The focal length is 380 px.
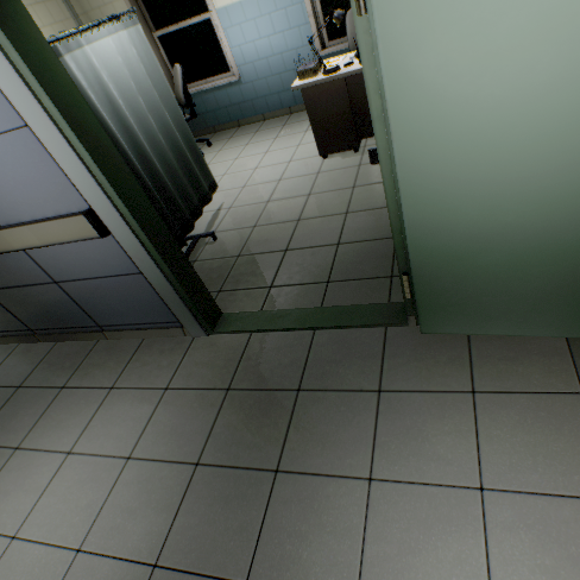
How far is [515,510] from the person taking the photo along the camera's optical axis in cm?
145

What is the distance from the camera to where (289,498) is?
1.83 meters

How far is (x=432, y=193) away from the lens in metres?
1.65

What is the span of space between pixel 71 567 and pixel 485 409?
226 cm

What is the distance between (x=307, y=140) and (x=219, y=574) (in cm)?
514

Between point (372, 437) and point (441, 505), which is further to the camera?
point (372, 437)

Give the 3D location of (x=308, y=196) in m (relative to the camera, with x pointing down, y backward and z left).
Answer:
(-1.00, -4.21, -0.22)

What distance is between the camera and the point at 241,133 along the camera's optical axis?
6.76 meters

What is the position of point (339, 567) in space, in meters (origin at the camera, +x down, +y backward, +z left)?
(1.18, -1.53, -0.21)

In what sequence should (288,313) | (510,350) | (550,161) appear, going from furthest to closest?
(288,313) → (510,350) → (550,161)

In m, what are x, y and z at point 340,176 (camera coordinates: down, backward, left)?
(-1.26, -4.33, -0.59)

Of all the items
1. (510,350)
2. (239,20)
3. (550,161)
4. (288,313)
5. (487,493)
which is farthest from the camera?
(239,20)

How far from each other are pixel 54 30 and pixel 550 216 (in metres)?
7.23

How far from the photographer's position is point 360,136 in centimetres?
454

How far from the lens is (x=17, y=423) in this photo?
2.97m

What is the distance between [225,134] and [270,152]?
5.91 ft

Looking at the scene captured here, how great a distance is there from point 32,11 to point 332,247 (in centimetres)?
573

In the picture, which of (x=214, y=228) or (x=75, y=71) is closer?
(x=75, y=71)

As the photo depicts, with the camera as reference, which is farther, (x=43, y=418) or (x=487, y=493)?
(x=43, y=418)

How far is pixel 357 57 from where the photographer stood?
435 centimetres

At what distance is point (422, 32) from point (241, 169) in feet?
14.5

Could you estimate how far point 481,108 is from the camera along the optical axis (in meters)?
1.37

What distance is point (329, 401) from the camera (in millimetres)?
2167
